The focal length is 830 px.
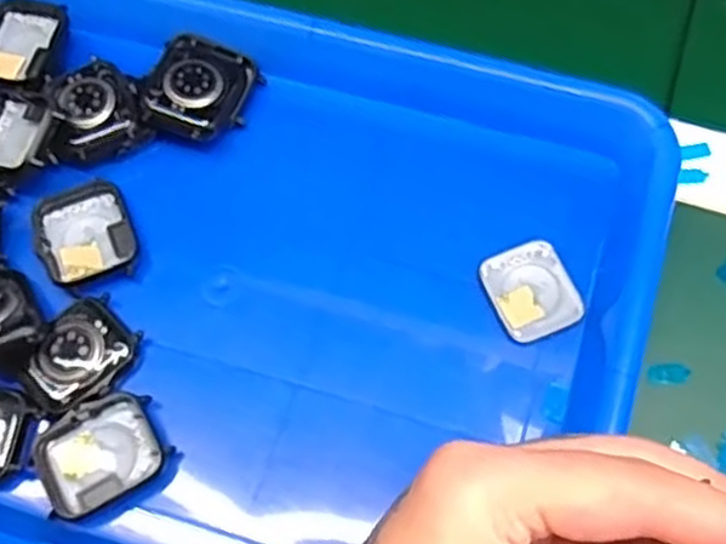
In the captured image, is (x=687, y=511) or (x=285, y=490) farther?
(x=285, y=490)

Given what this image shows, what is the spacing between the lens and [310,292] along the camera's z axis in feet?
1.144

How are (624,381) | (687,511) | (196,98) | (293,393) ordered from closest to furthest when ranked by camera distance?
(687,511)
(624,381)
(293,393)
(196,98)

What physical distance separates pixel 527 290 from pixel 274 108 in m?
0.142

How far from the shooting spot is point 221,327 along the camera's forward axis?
0.341 meters

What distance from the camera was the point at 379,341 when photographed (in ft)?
1.109

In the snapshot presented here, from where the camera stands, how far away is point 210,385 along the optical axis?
332mm

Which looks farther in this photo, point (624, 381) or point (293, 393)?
point (293, 393)

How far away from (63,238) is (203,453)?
0.359 ft

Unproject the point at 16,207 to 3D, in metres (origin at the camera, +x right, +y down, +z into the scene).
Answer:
(-0.146, -0.027, 0.357)

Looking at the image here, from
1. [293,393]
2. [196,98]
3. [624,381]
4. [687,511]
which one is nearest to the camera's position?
[687,511]

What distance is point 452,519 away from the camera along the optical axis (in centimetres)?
19.5

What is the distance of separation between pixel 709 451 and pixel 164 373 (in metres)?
0.215

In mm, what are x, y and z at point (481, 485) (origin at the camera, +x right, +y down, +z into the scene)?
(28, 51, 196)

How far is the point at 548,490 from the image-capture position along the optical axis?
0.638 feet

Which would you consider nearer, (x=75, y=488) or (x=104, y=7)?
(x=75, y=488)

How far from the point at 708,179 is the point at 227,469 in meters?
0.238

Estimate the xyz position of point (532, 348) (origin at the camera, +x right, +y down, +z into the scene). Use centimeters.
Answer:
(6.8, 3.1, 33.1)

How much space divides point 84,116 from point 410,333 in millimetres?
169

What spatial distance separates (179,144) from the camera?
1.225ft

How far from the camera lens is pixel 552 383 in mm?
325

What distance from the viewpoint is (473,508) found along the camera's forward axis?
195 mm

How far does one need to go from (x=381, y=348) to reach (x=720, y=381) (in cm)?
13.6
